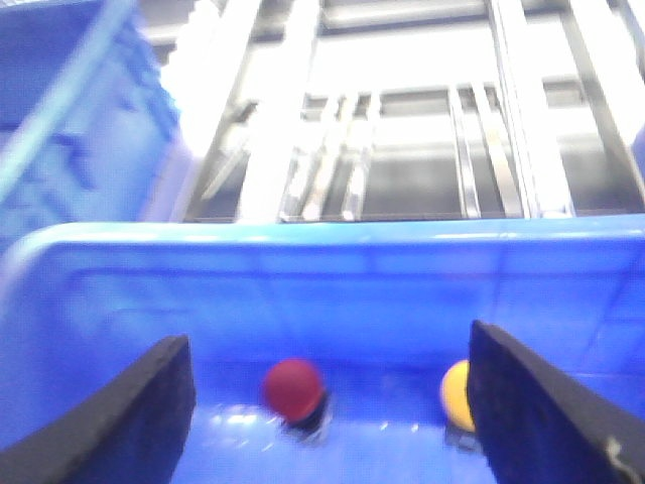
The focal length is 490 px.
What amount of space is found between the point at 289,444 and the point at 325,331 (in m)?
0.089

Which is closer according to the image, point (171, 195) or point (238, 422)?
point (238, 422)

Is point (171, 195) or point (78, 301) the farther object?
point (171, 195)

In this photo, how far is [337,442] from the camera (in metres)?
0.359

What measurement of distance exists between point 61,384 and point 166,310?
78mm

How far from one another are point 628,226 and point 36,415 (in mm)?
344

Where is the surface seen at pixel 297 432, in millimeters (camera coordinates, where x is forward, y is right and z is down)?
(348, -15, 140)

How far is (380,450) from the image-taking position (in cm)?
35.0

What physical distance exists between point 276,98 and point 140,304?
0.402 m

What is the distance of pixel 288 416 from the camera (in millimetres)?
298

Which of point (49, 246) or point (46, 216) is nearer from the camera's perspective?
point (49, 246)

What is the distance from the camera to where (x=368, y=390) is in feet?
1.226

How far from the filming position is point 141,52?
53.3cm

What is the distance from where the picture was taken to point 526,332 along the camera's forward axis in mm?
318

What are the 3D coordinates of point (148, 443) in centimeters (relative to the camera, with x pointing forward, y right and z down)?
(9.1, -3.1, 3.9)

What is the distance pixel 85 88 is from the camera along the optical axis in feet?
1.446

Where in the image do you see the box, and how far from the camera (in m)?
(303, 273), 0.294 m

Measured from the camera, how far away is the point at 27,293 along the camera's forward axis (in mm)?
296
